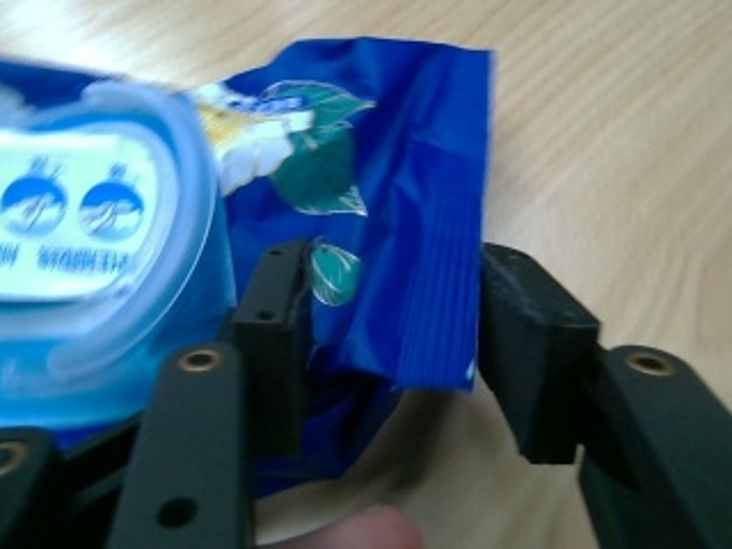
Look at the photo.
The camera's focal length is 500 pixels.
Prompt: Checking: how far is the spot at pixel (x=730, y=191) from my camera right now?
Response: Roughly 5.6 inches

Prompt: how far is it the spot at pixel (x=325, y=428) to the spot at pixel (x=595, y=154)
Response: Roughly 4.7 inches

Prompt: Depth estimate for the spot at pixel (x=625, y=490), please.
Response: Roughly 2.7 inches

